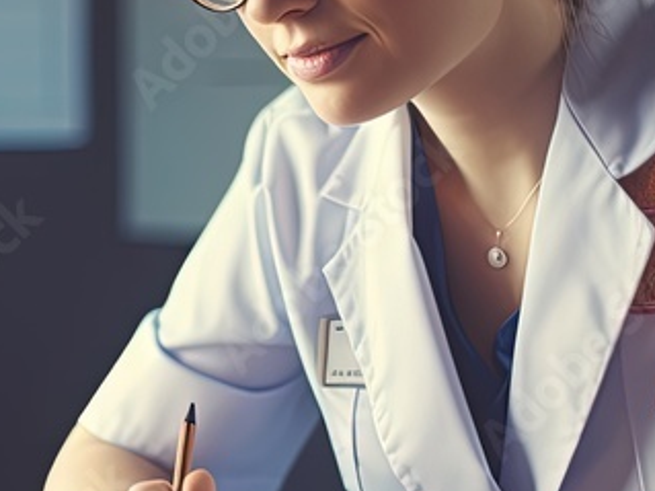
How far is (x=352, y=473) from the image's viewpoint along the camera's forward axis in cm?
123

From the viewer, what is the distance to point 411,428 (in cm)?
114

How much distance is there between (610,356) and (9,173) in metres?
0.49

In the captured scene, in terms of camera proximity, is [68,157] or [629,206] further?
[68,157]

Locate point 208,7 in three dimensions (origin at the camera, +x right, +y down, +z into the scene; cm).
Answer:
(-7, -14, 104)

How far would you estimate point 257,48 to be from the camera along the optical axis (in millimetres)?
1280

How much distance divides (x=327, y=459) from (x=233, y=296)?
0.51ft

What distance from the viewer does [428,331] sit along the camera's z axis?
114 centimetres

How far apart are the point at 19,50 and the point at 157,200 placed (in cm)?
17

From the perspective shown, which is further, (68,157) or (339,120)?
(68,157)

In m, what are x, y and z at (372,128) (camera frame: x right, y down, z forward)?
(0.03, -0.08, 1.22)

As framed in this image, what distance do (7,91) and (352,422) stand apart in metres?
0.35

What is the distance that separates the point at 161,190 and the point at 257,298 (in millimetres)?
166

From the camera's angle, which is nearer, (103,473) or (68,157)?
(103,473)

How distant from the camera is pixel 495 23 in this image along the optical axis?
110cm

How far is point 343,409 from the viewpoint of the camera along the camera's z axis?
121cm

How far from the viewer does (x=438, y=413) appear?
112cm

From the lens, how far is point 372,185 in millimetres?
1202

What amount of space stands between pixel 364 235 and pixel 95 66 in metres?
0.23

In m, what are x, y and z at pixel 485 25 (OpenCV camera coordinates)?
(0.10, -0.14, 1.07)

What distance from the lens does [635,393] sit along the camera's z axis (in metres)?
1.10
